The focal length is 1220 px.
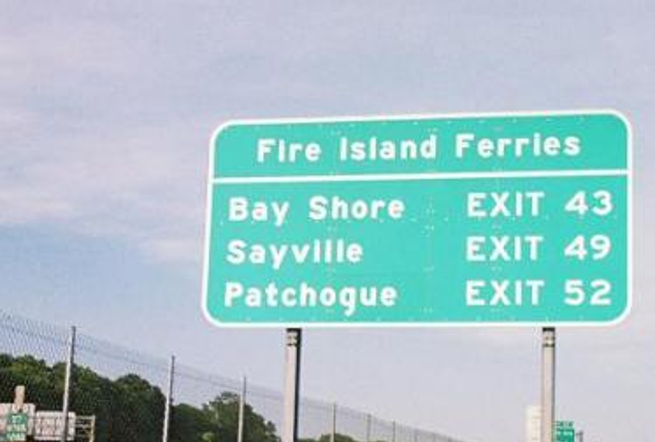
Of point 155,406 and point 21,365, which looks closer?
point 21,365

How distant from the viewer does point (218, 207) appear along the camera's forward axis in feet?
47.3

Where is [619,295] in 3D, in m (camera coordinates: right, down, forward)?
(3.06, 0.78, 12.55)

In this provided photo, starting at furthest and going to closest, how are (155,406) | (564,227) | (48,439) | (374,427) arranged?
(374,427) > (155,406) > (48,439) > (564,227)

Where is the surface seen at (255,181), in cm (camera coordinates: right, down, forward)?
(-83, -46, 1437)

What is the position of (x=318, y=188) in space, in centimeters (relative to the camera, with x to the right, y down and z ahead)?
(-9, -37, 1409)

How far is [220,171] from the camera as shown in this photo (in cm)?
1448

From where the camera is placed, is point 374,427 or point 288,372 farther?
point 374,427

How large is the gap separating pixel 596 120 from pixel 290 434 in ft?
16.8

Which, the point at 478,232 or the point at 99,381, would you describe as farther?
the point at 99,381

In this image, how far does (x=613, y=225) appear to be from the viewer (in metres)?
12.8

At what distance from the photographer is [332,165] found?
14097mm

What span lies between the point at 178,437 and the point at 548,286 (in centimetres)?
850

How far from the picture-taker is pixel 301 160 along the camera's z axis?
46.8ft

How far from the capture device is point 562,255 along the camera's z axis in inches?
506

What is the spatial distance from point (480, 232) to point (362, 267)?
142 cm

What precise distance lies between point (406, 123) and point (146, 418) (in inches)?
281

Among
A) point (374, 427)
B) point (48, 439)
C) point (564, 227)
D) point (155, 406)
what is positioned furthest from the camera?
point (374, 427)

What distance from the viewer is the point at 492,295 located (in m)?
13.1

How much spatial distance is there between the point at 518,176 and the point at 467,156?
0.64 m

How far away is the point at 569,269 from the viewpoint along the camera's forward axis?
503 inches

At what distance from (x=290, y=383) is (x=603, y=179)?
440 cm

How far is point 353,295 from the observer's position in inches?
542
